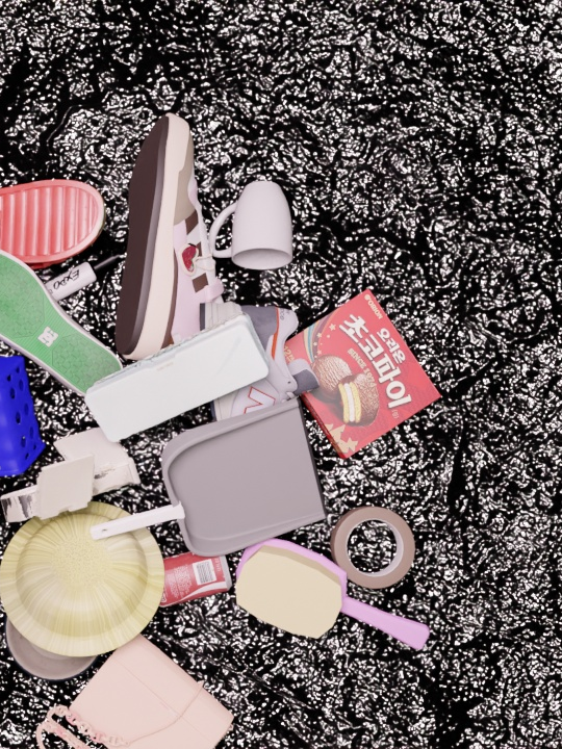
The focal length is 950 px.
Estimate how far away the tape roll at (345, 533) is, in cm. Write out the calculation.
Edge pixels: (330, 547), (415, 547)
True size parallel to the image plane ≈ 9.9 cm
Size in the image = 415 − 330 = 85 px
Distance from the camera = focal length × true size ÷ size in the image = 950 × 9.9 ÷ 85 = 110.6 cm
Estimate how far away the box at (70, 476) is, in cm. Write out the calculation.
Edge pixels: (2, 506), (127, 450)
True size parallel to the image plane ≈ 14.8 cm
Size in the image = √((127 − 2)² + (506 − 450)²) = 137 px
Distance from the camera = focal length × true size ÷ size in the image = 950 × 14.8 ÷ 137 = 102.6 cm
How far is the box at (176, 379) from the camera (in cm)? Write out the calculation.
Edge pixels: (94, 419), (261, 343)
True size parallel to the image plane ≈ 19.8 cm
Size in the image = √((261 − 94)² + (419 − 343)²) = 183 px
Distance from the camera = focal length × true size ÷ size in the image = 950 × 19.8 ÷ 183 = 102.8 cm
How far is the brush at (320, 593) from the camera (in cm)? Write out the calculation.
Edge pixels: (237, 563), (426, 643)
True size parallel to the image plane ≈ 23.4 cm
Size in the image = √((426 − 237)² + (643 − 563)²) = 205 px
Distance from the camera = focal length × true size ÷ size in the image = 950 × 23.4 ÷ 205 = 108.4 cm
